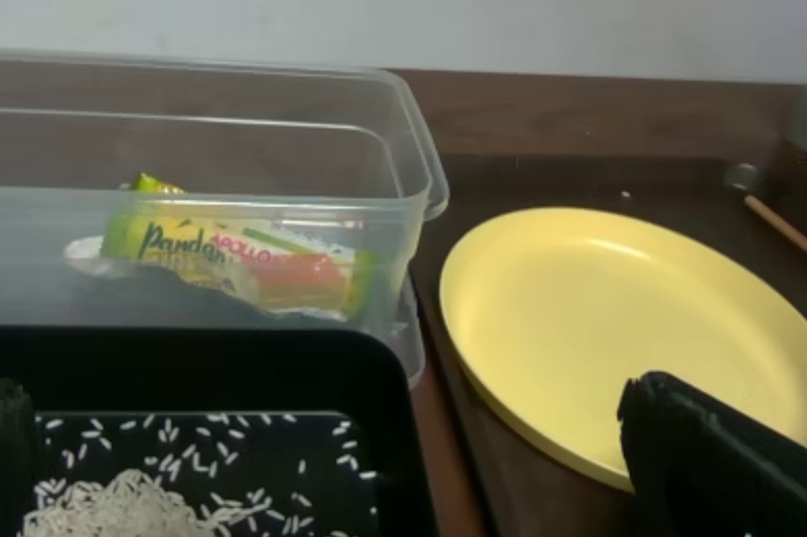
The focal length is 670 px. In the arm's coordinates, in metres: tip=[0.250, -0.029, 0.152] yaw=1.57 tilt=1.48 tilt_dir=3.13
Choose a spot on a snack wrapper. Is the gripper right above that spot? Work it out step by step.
Snack wrapper: at (248, 261)
Spot straight below the gripper: below the picture
Offset right in the picture ≈ -0.021 m
Offset up in the picture ≈ 0.145 m
Picture right, in the arm's axes = (cos(yaw), sin(yaw)) = (cos(1.57), sin(1.57)) = (0.001, 1.000)
Picture up, in the arm's axes = (-sin(yaw), cos(yaw)) = (-1.000, 0.001)
Move = offset right × picture right + offset up × picture up = -0.021 × (0.001, 1.000) + 0.145 × (-1.000, 0.001) = (-0.145, -0.021) m
New position = tip + move = (0.250, -0.029) + (-0.145, -0.021) = (0.105, -0.050) m
Distance to move = √((-0.145)² + (-0.021)²) = 0.147 m
Lined up (within 0.02 m)? 0.147 ≥ 0.02, so no
